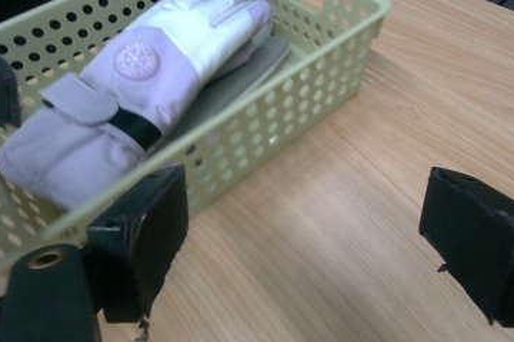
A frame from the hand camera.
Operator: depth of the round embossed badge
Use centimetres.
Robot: 22cm.
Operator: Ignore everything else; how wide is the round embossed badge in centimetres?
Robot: 3cm.
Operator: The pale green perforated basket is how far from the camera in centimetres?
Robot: 27cm.
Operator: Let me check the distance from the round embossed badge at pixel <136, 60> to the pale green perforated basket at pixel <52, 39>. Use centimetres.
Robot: 11cm.
